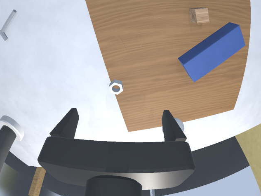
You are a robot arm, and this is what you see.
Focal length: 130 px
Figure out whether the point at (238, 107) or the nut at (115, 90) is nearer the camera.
the nut at (115, 90)
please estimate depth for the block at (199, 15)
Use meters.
Looks like 0.13 m.
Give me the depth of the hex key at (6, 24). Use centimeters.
About 12 cm.
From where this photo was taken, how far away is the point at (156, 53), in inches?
Around 7 in.
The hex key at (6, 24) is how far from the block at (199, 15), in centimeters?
That's roughly 28 cm.
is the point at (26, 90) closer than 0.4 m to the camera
Yes
